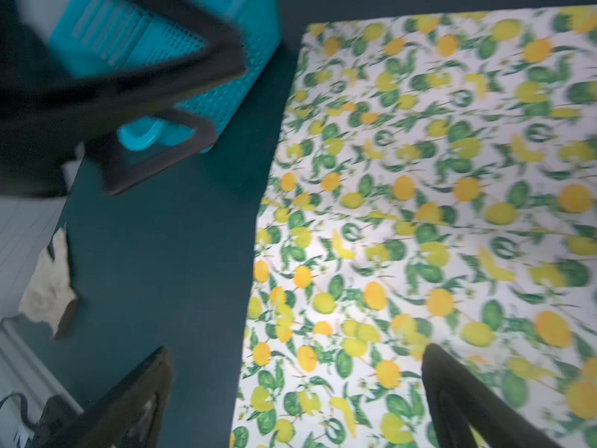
[request] From the camera's viewpoint, is point <544, 297> closer in than point <410, 49>?
A: No
B: Yes
[reply] B
[request] Point <363, 168> — depth?
A: 0.148 meters
B: 0.078 meters
C: 0.280 meters
D: 0.041 meters
[reply] C
[request] From where this photo was taken, how far away is point <486, 376>?
A: 0.132 meters
B: 0.214 meters
C: 0.082 meters
[reply] B
[request] Which object has the greater depth, point <461, 219> or point <260, 226>?
A: point <260, 226>
B: point <461, 219>
[reply] A
[request] Point <438, 320> — depth?
A: 0.400 meters
B: 0.232 meters
[reply] B
[request] In three-dimensional space, how far apart are point <260, 226> and point <486, 376>?
A: 1.185 meters
B: 0.549 meters
C: 0.118 meters
D: 0.254 meters
[reply] D
